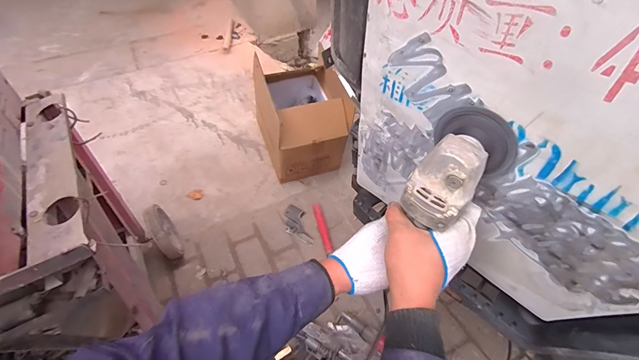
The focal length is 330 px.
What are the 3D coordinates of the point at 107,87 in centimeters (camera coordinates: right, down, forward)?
(-94.5, -41.5, 147.2)

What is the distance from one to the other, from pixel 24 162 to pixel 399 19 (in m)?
0.628

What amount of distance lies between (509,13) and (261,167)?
1092 millimetres

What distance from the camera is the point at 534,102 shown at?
31.6 cm

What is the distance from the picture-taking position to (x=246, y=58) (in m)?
1.646

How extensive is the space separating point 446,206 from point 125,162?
132.0 centimetres

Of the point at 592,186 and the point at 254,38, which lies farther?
the point at 254,38

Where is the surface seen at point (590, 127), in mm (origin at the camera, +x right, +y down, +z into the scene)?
(240, -47, 292)

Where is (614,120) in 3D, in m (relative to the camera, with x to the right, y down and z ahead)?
(0.248, -0.050, 0.277)

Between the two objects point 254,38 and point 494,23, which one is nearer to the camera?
point 494,23

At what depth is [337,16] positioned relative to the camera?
1.605 ft

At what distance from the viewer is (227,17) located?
1793 mm

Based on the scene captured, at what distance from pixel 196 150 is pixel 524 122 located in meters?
1.224

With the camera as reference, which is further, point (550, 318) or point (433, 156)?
point (550, 318)

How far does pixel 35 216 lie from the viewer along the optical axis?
1.579 feet

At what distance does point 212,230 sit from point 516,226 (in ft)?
3.274

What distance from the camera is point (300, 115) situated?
111.9cm

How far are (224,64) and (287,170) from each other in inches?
29.65

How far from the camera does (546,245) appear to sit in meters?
0.389

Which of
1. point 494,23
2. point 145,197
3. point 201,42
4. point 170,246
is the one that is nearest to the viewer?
point 494,23

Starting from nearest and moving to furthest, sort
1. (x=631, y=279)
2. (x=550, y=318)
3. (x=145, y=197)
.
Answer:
(x=631, y=279)
(x=550, y=318)
(x=145, y=197)

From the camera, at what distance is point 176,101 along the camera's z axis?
1.442m

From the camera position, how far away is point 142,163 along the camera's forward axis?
129.9cm
